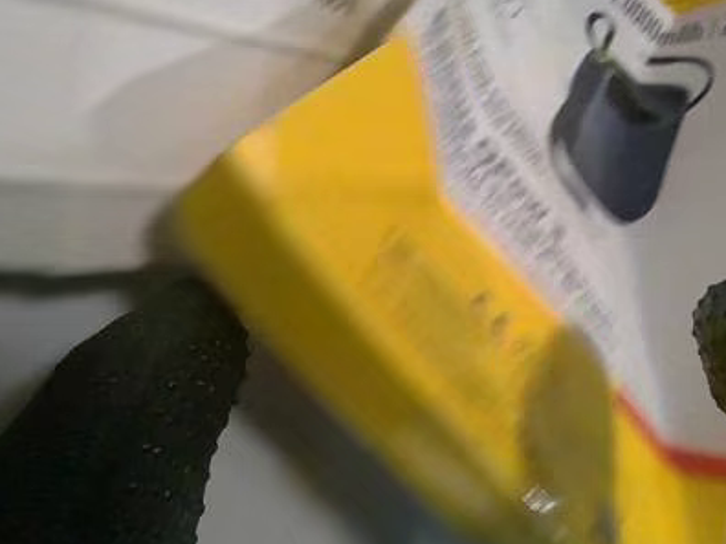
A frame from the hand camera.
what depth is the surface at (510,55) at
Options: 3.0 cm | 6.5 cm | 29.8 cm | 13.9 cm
13.9 cm

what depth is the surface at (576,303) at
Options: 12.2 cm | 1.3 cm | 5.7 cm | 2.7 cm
12.2 cm

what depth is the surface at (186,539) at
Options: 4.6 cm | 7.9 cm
7.9 cm

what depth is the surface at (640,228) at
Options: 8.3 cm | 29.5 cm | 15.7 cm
15.7 cm

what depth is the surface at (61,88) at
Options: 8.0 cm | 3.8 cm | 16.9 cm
8.0 cm

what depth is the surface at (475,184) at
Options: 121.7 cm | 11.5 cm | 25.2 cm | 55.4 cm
11.5 cm

